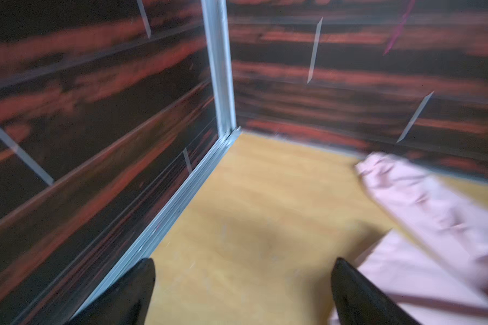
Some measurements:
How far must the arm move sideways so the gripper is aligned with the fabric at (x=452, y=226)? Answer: 14.1 inches right
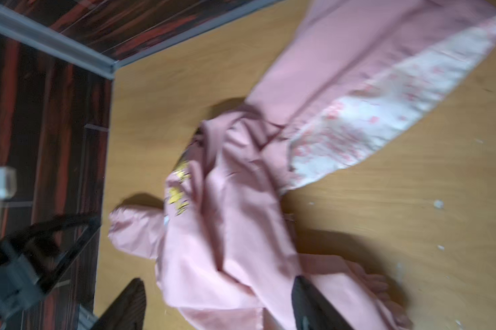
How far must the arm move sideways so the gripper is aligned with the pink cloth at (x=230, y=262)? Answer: 0.8 inches right
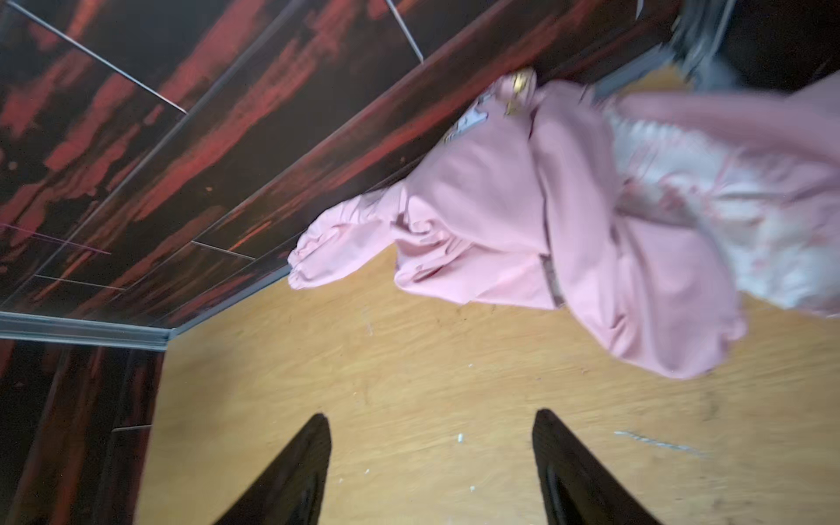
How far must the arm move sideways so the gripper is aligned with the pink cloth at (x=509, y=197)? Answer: 3.1 inches right
